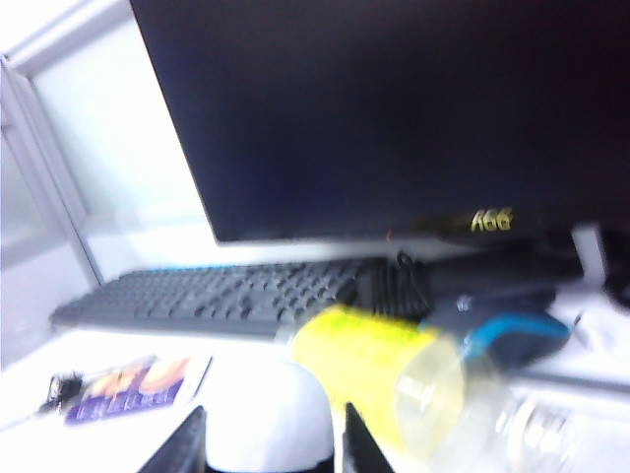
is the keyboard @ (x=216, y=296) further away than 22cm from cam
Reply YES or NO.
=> YES.
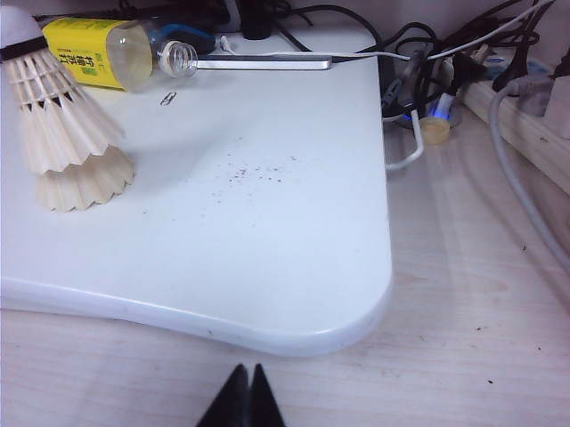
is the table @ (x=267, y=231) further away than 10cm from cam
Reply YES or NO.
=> YES.
